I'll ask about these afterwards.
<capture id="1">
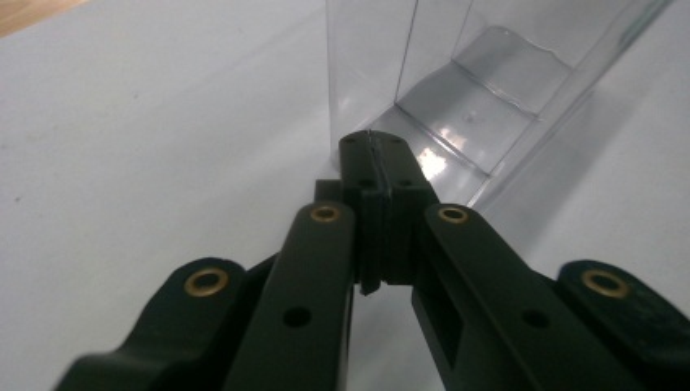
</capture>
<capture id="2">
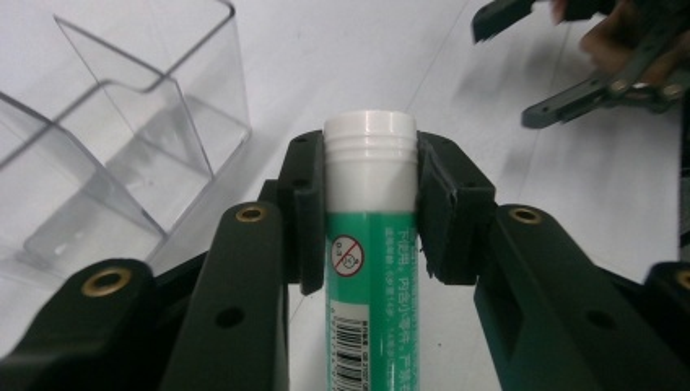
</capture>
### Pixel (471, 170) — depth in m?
0.080

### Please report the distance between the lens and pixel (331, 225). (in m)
0.088

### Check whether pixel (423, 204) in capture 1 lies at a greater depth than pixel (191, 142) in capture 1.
no

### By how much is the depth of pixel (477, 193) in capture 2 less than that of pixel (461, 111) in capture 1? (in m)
0.092

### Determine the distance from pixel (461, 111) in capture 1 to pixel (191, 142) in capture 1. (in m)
0.122

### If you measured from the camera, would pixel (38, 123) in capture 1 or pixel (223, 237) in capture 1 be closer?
pixel (223, 237) in capture 1

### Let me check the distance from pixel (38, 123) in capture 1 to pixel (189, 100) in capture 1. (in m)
0.064

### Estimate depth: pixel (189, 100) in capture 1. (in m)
0.161

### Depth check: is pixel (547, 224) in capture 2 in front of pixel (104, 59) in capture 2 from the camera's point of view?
yes

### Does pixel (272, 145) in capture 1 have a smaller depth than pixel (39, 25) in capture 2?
yes

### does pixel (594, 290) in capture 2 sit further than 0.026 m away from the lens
yes

